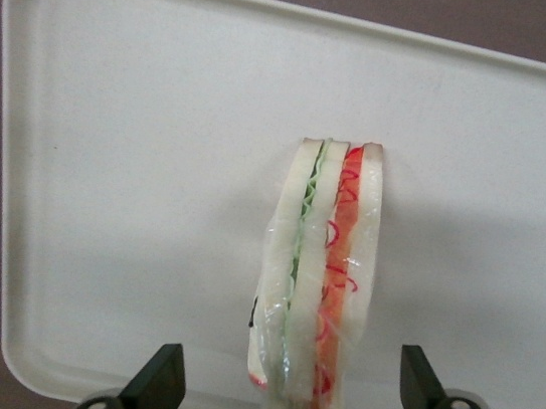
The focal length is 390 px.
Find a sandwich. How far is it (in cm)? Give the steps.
Position in the image: (317, 282)
Edges: (256, 293), (367, 311)
Span in pixels = √((367 - 256)² + (311 - 293)²) = 112 px
Actual span ≈ 4.8 cm
Depth = focal length × actual span / span in pixels = 390 × 4.8 / 112 = 16.7 cm
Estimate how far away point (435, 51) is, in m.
0.209
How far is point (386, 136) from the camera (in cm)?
22.1
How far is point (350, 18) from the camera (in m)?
0.205
